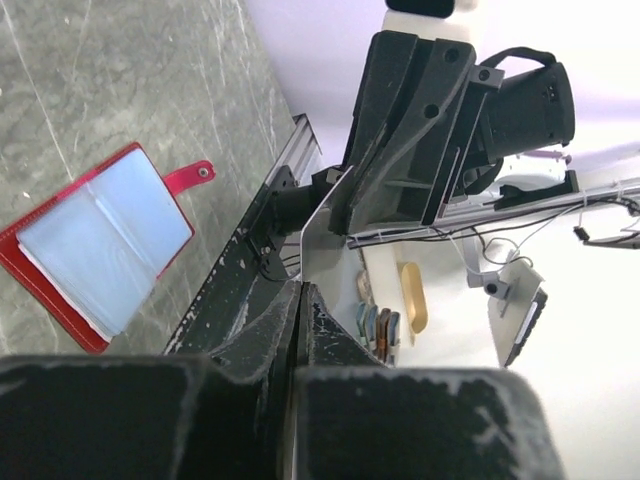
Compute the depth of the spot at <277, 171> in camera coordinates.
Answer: The spot at <277, 171> sits about 621 millimeters away.
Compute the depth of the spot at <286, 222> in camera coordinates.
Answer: The spot at <286, 222> sits about 557 millimeters away.
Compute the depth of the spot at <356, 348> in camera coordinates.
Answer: The spot at <356, 348> sits about 85 millimeters away.
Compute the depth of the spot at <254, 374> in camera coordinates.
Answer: The spot at <254, 374> sits about 66 millimeters away.
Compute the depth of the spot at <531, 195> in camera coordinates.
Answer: The spot at <531, 195> sits about 534 millimeters away.
